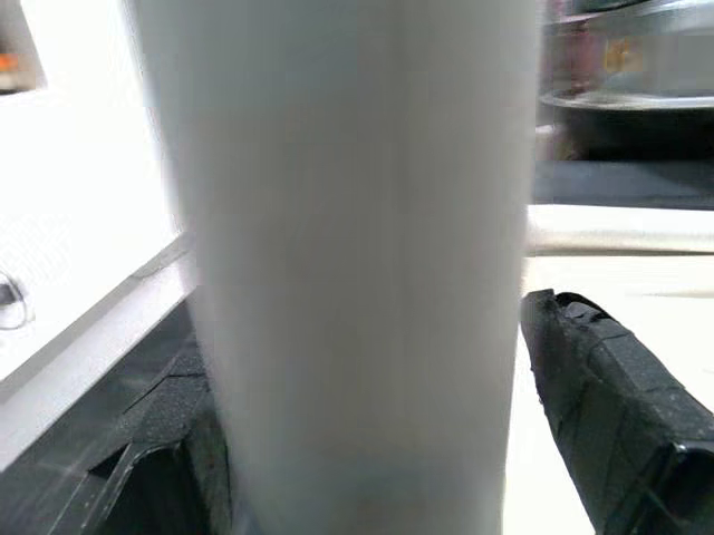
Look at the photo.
(1) Who's closer to the camera, the spot at pixel (597, 254) or the spot at pixel (405, 201)?
Solution: the spot at pixel (405, 201)
(2) Find the difference in distance from the camera, the spot at pixel (66, 424) versus the spot at pixel (520, 256). (in millimetres) A rough figure will do.
Solution: 226 mm
(3) the spot at pixel (438, 512) further than 110 mm from cam
Yes or no?
Solution: no
(4) Would the spot at pixel (452, 134) be farther from the viewpoint than the spot at pixel (606, 499)? Yes or no?
Solution: no
(5) Measure the straight-line distance from the spot at pixel (597, 254) to the spot at pixel (405, 201). (in millimetres) A rough figure will do.
Solution: 338 mm
